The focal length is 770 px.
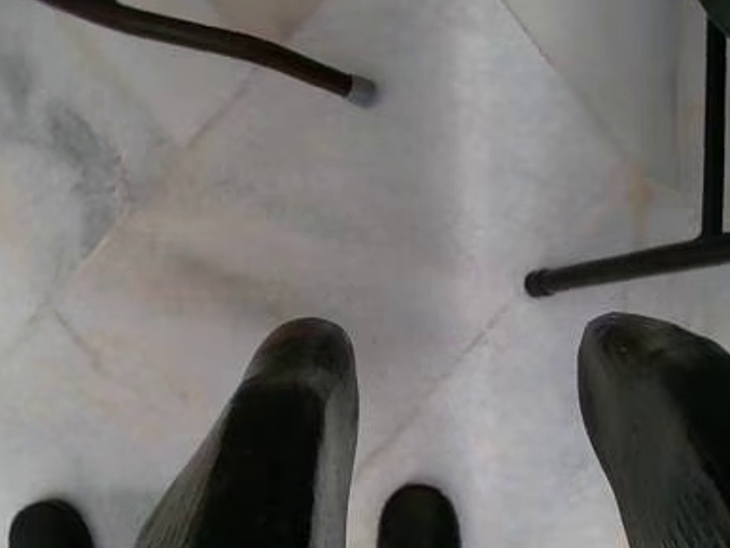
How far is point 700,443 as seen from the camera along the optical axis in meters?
0.066

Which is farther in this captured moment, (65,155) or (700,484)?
(65,155)

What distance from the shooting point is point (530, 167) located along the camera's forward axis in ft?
2.254

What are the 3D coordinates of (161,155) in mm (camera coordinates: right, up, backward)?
(-189, 109, -719)

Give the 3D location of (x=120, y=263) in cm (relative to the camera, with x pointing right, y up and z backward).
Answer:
(-22.3, 0.9, -70.3)

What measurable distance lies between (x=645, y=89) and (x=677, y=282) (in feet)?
0.589

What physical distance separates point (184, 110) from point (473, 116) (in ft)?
0.886

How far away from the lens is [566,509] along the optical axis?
2.075 ft

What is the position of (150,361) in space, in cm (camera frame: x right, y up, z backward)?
(-19.1, -7.9, -68.4)

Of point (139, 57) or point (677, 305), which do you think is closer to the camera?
point (677, 305)

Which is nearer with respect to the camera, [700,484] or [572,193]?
[700,484]

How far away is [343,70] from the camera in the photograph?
72.0 centimetres

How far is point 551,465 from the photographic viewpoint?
63.9 cm

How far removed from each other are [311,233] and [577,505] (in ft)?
1.082

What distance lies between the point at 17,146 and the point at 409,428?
1.487ft

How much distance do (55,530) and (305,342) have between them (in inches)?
25.47

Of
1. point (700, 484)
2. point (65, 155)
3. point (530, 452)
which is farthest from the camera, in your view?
point (65, 155)

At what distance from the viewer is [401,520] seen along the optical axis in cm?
62.4

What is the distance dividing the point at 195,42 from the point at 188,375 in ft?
0.927

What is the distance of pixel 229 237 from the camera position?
69.9 cm

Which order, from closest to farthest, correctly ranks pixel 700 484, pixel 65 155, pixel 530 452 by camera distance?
pixel 700 484
pixel 530 452
pixel 65 155

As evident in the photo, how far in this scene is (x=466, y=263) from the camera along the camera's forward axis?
2.218 ft

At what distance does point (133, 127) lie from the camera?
727 millimetres
